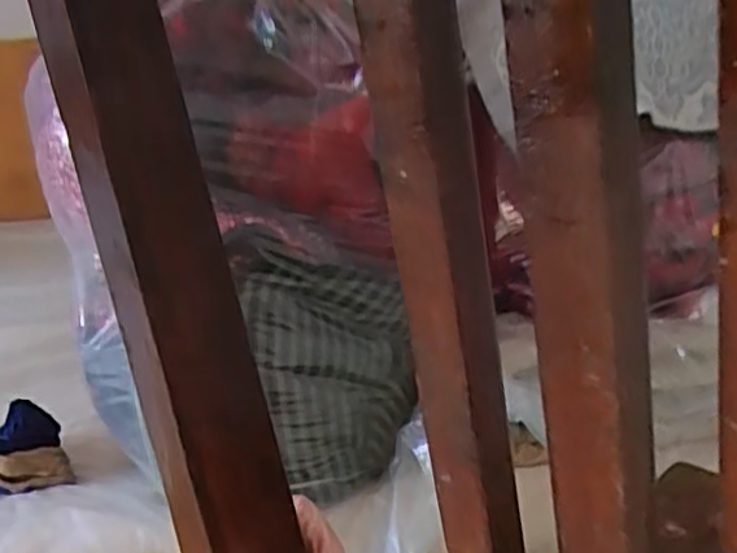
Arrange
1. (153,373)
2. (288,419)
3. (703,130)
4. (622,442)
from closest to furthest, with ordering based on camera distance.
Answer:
(622,442) → (153,373) → (288,419) → (703,130)

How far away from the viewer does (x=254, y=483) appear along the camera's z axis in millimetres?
301

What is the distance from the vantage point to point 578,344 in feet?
0.423

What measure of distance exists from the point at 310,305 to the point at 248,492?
14.63 inches

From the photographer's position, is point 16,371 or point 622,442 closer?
point 622,442

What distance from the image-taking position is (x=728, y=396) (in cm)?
11.5

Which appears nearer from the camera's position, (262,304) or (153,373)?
(153,373)

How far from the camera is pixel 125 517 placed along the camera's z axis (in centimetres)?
66.5

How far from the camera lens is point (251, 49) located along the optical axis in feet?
2.144

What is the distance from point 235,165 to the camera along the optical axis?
0.654 meters

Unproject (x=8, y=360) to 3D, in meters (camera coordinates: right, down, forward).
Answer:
(-0.484, 0.112, 1.041)

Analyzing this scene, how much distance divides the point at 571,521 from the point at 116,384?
614mm

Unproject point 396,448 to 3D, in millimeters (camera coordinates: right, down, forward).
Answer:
(24, 148, 681)

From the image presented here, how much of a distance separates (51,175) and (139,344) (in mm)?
506

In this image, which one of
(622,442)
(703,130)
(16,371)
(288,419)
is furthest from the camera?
(16,371)

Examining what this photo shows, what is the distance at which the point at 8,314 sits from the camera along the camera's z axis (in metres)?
1.206

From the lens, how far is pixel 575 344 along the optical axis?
129 millimetres

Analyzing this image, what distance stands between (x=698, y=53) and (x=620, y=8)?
67.2 cm

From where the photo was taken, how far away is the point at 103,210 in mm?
240

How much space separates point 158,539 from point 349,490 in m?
0.160

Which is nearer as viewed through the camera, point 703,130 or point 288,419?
point 288,419

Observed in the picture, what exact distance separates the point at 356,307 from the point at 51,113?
0.307 metres

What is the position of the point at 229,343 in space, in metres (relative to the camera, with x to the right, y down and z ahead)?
(-0.049, 0.023, 0.276)
